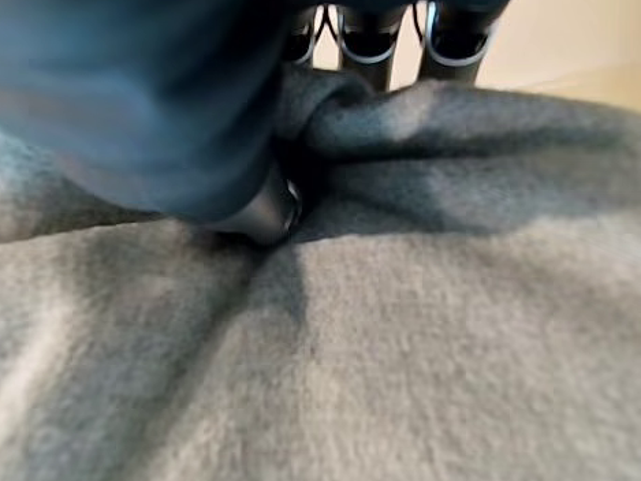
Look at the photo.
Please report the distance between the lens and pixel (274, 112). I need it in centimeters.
About 6.9 cm
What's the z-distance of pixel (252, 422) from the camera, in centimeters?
About 7.0 cm
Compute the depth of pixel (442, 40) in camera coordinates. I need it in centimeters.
About 9.9 cm
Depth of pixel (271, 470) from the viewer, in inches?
About 2.6 in
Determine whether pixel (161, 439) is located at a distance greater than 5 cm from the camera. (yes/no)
Yes
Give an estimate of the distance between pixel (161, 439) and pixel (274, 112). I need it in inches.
About 2.2 in
